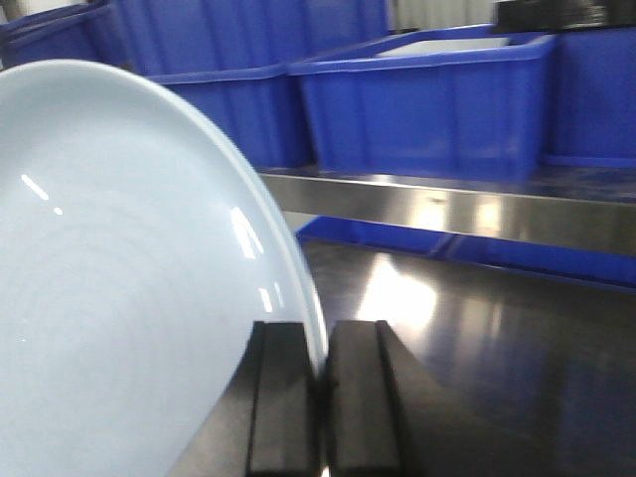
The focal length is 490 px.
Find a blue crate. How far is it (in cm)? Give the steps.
Location: (458, 114)
Edge pixels: (304, 95), (545, 105)
Apparent span = sqrt((545 - 304)^2 + (105 - 95)^2) = 241 px
Actual span ≈ 32.9 cm
Depth = focal length * actual span / apparent span = 490 * 32.9 / 241 = 66.9 cm
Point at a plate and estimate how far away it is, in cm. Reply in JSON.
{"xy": [149, 245], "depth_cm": 15.3}
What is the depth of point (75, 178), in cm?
16.1
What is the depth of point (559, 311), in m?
0.544
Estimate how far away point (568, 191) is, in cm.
56.9
